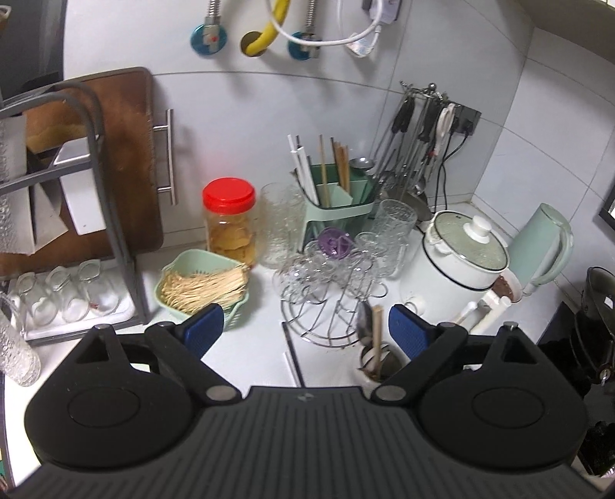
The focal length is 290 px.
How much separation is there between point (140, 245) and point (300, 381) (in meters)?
0.332

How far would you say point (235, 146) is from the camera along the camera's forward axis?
1.585ft

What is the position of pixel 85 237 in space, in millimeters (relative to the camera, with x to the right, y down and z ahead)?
(-345, -7, 352)

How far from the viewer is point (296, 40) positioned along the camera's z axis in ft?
1.057

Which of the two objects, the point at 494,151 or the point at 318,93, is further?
the point at 494,151

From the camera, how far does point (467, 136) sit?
2.469ft

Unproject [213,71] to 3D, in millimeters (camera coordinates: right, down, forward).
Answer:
(-146, -268, 376)

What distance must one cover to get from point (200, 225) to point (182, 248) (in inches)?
2.49

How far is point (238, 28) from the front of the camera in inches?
13.57

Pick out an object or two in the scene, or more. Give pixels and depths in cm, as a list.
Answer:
- green chopstick holder [338, 200]: 55.8 cm
- black stick [293, 357]: 43.4 cm
- red-lidded jar [231, 223]: 46.4 cm
- dish rack [109, 212]: 28.0 cm

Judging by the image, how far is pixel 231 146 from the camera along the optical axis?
0.478 m

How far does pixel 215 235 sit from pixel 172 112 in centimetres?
21.7

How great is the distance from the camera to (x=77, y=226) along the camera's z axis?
27.4 cm

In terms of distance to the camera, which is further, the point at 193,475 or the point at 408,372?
the point at 408,372

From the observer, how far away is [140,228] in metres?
0.406

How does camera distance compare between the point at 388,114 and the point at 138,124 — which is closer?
the point at 138,124

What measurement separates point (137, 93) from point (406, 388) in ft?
1.481

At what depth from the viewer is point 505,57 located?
0.612m
